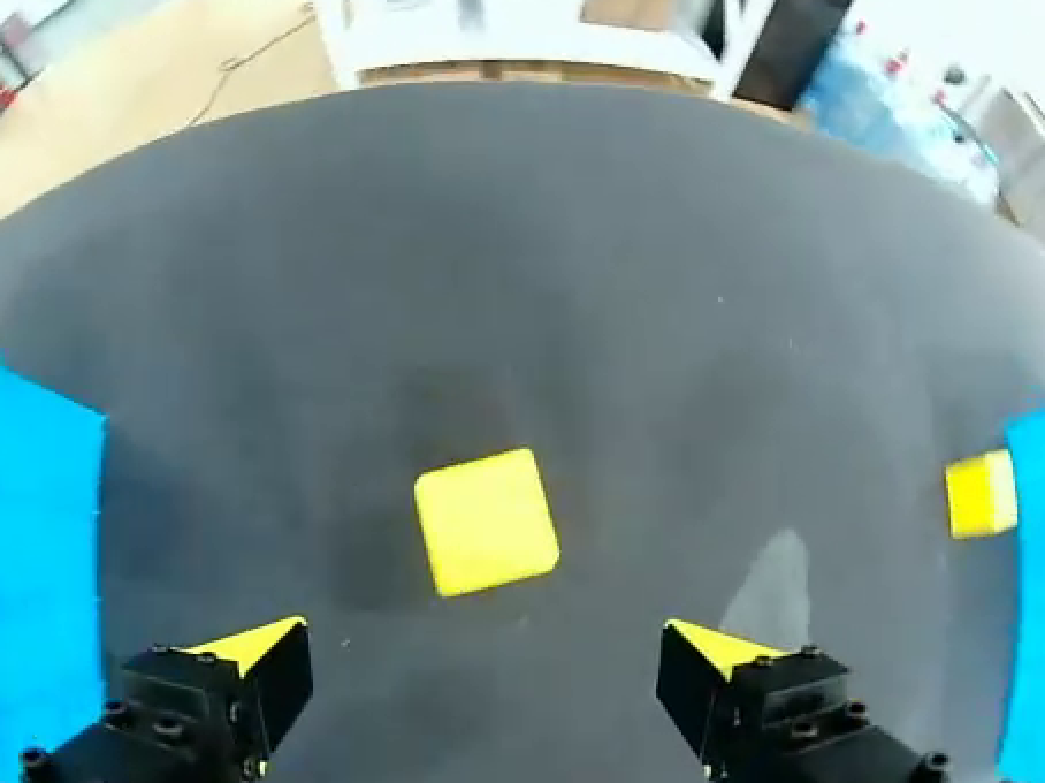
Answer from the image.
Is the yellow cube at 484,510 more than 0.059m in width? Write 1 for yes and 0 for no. 0
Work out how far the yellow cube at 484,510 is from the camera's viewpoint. About 0.120m.
